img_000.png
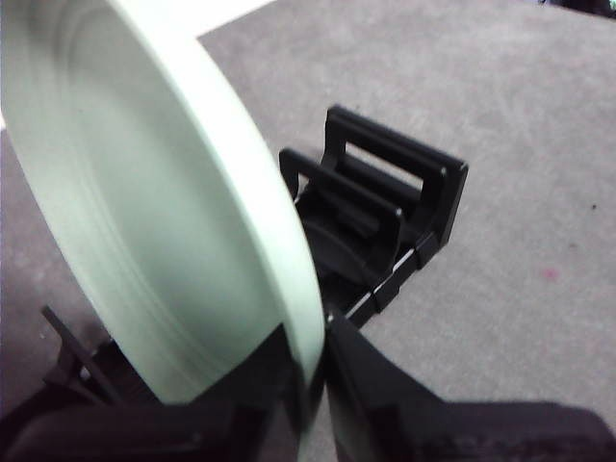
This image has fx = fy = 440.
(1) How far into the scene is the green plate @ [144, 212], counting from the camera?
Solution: 169 mm
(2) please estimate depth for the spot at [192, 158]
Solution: 136 mm
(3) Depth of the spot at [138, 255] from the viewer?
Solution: 187 mm
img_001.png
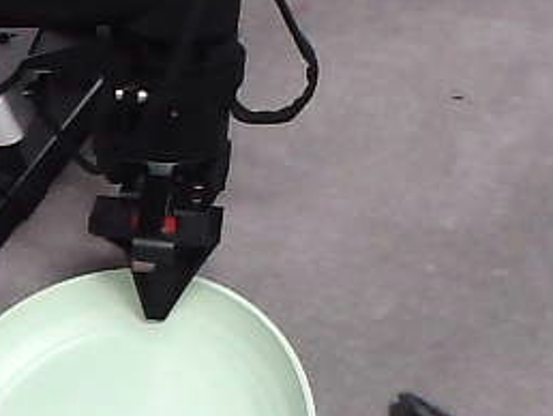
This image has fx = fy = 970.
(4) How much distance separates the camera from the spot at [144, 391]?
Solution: 486 mm
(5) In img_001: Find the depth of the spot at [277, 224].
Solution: 545 mm
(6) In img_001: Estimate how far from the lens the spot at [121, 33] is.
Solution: 407 mm
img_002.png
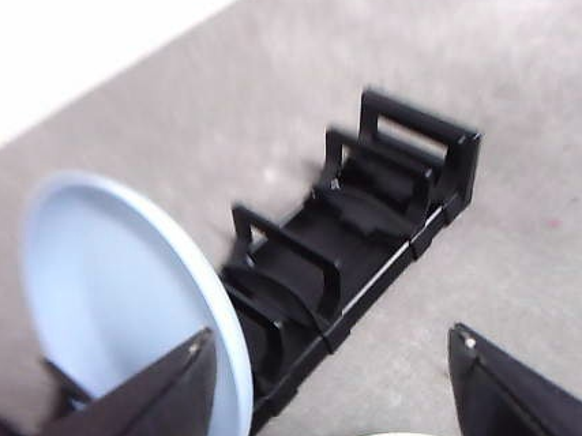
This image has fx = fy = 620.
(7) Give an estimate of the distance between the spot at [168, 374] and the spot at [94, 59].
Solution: 706 mm
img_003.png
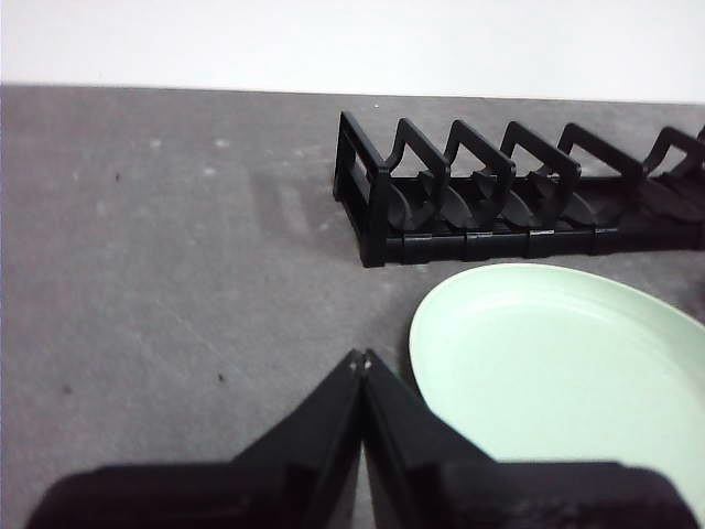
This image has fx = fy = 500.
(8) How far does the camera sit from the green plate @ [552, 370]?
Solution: 295 mm
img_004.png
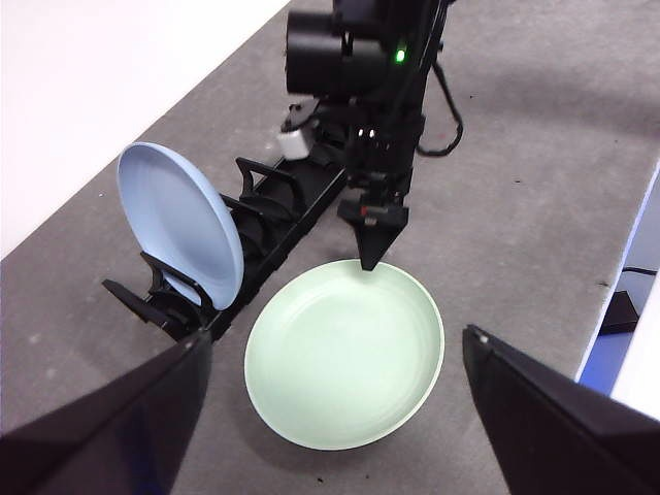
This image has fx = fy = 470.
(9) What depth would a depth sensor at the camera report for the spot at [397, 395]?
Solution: 430 mm
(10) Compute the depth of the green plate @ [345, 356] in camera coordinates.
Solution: 473 mm
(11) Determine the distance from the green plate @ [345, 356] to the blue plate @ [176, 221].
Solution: 252 mm
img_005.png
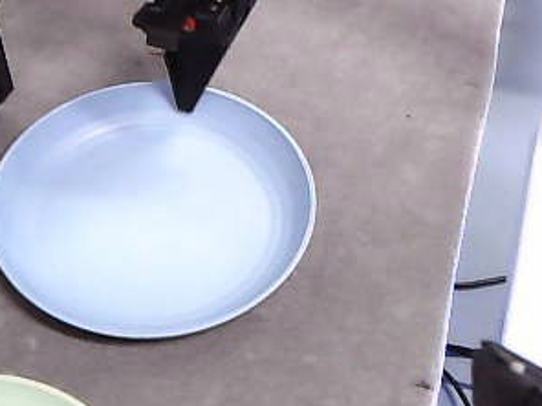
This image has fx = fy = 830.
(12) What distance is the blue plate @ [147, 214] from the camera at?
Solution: 519 mm
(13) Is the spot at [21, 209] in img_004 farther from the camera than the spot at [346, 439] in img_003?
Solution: yes
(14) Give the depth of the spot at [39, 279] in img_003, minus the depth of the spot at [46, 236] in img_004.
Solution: -427 mm
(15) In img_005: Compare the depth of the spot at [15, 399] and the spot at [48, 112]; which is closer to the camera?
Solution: the spot at [15, 399]
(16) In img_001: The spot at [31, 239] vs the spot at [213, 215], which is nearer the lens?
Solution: the spot at [213, 215]
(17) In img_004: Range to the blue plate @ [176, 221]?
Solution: 546 mm
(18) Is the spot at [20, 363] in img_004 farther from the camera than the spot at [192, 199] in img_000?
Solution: yes
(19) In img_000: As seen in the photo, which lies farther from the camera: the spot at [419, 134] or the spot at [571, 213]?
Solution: the spot at [419, 134]
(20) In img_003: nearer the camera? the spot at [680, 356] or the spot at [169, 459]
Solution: the spot at [169, 459]
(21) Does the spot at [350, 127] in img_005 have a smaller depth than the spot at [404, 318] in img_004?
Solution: no
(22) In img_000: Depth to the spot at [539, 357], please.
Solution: 278 mm
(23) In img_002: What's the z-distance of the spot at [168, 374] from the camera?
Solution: 107 mm
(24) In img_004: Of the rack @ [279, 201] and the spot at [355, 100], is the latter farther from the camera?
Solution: no
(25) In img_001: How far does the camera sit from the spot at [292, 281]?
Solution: 520 mm
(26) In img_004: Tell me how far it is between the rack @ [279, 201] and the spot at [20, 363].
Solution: 382 mm
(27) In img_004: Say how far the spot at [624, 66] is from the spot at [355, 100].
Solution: 469 mm
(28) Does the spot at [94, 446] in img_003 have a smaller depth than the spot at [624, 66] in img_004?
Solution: yes
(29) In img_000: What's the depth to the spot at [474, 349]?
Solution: 283 mm
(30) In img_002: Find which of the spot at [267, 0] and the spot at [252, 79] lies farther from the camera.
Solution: the spot at [267, 0]
